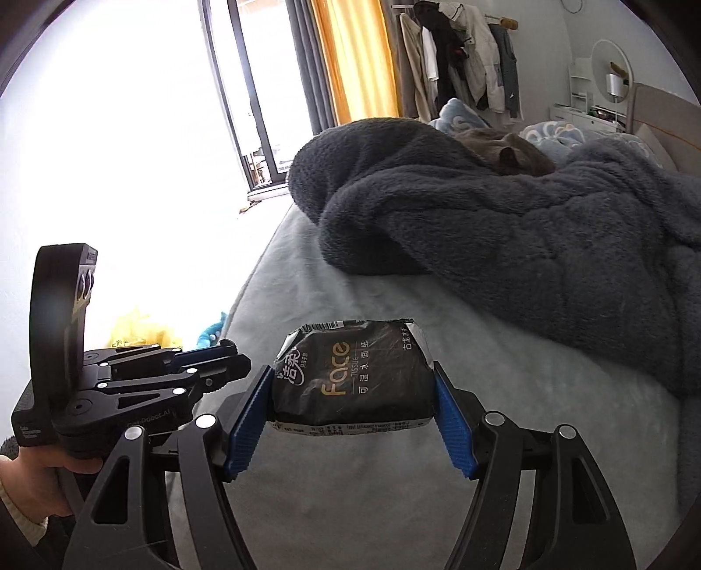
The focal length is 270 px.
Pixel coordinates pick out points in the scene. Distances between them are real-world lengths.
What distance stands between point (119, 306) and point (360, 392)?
1.246 m

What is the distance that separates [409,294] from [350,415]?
210 millimetres

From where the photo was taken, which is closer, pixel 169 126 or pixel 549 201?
pixel 549 201

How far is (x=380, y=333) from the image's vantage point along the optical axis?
0.417 ft

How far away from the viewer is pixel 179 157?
124.8 centimetres

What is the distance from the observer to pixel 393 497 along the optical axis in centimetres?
13.2

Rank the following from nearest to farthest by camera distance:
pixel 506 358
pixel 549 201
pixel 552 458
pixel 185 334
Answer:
pixel 552 458 → pixel 506 358 → pixel 549 201 → pixel 185 334

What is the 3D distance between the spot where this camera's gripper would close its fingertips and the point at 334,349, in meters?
0.016

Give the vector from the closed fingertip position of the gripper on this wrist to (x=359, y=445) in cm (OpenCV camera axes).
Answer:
(0.5, 6.6, 3.6)

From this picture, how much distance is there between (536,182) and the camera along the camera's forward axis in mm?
246

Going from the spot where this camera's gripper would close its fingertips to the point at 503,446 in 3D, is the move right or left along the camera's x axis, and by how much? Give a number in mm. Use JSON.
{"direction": "right", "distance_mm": 42}

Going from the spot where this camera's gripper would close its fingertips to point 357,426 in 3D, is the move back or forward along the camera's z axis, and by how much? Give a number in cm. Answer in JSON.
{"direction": "back", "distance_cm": 2.9}

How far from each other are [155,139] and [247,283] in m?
1.411

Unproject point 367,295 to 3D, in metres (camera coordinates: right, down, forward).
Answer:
(0.019, 0.000, 0.293)

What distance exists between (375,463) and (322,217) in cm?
24.9

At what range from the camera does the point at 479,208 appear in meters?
0.238

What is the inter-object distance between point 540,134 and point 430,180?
744 millimetres

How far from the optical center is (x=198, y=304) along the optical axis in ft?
3.715

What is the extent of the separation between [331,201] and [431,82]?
5.099ft

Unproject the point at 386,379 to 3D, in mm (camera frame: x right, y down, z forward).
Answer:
(15, 35, 107)

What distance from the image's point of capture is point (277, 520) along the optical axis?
123 mm

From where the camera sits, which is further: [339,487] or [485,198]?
[485,198]

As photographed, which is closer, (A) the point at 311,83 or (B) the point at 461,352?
(B) the point at 461,352

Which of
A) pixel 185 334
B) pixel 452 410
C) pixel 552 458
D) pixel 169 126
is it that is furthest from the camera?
pixel 169 126

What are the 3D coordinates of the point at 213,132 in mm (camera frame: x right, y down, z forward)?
(-1060, -1260, 1598)

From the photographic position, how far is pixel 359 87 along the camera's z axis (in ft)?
4.517

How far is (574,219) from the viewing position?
0.664 ft
